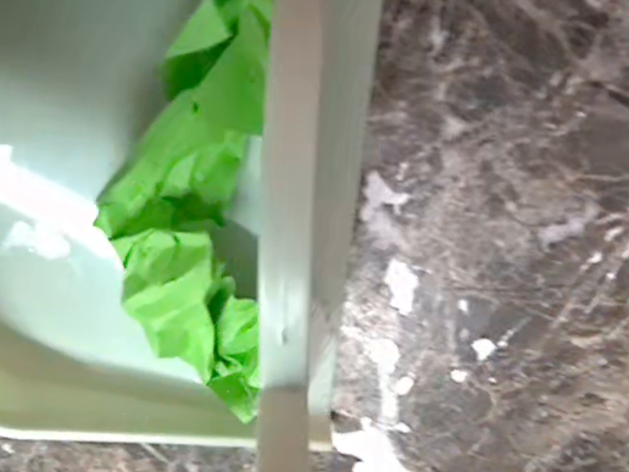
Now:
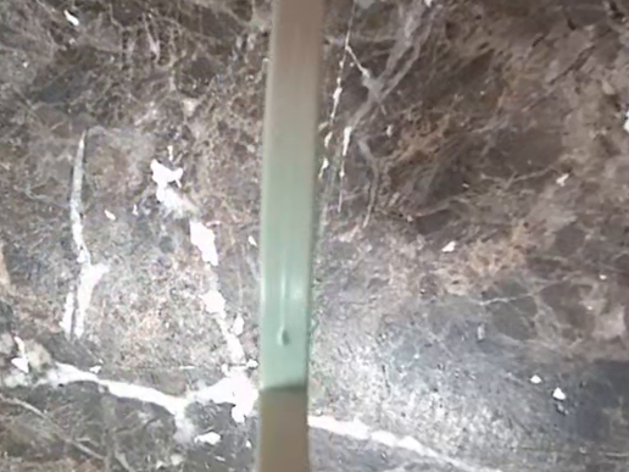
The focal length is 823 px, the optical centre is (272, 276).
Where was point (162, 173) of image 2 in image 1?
[380, 191]
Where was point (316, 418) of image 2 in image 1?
out of view
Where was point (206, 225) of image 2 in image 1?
[412, 268]
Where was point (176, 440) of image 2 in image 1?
out of view
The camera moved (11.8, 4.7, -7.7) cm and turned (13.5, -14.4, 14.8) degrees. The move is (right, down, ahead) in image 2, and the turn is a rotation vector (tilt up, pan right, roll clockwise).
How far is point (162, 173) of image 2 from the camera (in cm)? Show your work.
Match in image 1: (380, 191)
Lens distortion: small, but non-square pixels can throw off triangulation
Depth ≈ 28.0 cm
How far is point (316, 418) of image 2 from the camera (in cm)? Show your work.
Match in image 1: out of view, so can't triangulate
Depth ≈ 28.3 cm
